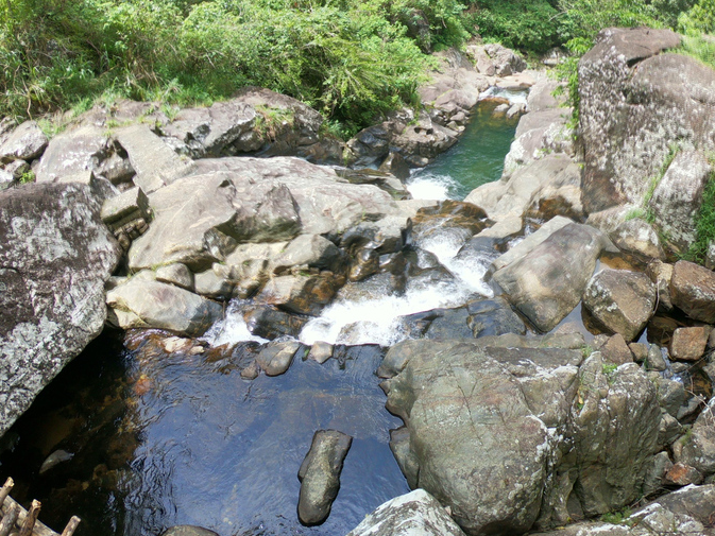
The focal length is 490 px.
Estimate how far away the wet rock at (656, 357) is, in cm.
639.5
